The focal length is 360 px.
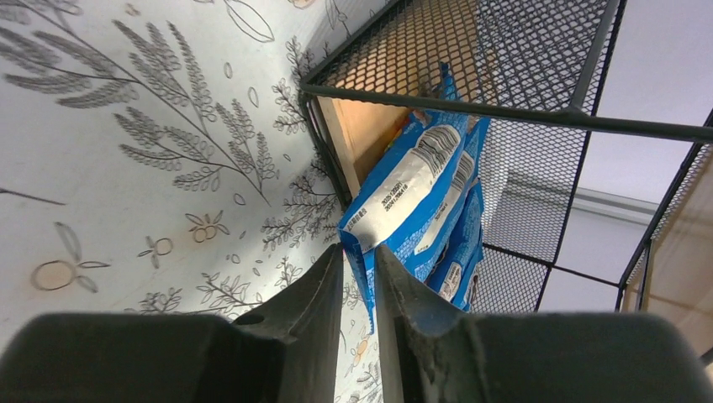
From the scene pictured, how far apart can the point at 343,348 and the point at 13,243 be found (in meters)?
0.190

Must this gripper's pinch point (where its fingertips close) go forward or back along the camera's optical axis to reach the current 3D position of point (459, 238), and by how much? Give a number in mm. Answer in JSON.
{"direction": "forward", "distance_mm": 133}

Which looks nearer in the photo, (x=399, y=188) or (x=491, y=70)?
(x=491, y=70)

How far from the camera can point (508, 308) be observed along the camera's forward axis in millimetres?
360

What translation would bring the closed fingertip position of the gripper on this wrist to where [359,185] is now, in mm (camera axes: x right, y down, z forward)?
(1, -28, 24)

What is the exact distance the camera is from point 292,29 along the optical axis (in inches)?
5.21

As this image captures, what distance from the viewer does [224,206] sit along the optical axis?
128 mm

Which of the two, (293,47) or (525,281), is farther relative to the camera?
(525,281)

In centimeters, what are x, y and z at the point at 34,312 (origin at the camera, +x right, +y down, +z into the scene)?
(-8.0, 2.6, 8.9)

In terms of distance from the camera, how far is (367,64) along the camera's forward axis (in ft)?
0.458

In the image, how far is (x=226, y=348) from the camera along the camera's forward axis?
1.37 inches

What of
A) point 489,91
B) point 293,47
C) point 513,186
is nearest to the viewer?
point 489,91

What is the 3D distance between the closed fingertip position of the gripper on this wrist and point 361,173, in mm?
40

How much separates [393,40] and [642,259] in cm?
28.7

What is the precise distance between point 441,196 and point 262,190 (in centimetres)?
9.1

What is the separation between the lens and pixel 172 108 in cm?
10.4

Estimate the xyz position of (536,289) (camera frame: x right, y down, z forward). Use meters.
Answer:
(0.178, 0.084, 0.365)

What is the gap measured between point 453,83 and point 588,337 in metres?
0.102

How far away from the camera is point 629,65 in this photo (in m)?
0.350

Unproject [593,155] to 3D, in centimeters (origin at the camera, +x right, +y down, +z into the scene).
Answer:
(31.3, -6.7, 48.3)

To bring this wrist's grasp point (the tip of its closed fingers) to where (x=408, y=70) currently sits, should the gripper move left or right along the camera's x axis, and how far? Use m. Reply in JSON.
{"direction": "right", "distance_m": 0.018}

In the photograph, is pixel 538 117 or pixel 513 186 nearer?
pixel 538 117

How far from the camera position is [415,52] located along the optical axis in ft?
0.459

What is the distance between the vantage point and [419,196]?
0.545 ft

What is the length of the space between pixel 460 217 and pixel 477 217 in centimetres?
2.3

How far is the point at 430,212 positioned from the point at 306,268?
0.067 m

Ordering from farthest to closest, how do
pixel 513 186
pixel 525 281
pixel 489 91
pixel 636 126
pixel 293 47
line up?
pixel 513 186 > pixel 525 281 > pixel 293 47 > pixel 489 91 > pixel 636 126
